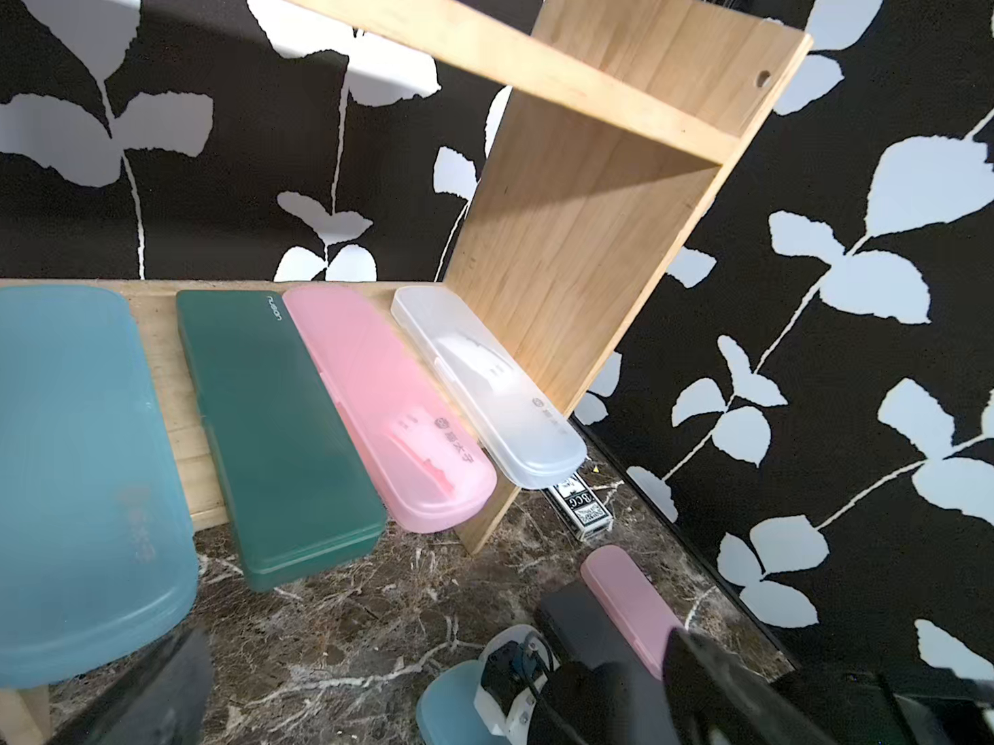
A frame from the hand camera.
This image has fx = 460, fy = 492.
Prompt: how far sideways is the pink case at (424, 460) from the tool tip
In centimetres, please.
Response: left 1 centimeter

Prompt: Tell me the along-axis distance from the gripper's tips to the pink case at (424, 460). In centimetres, please.
Response: 17 centimeters

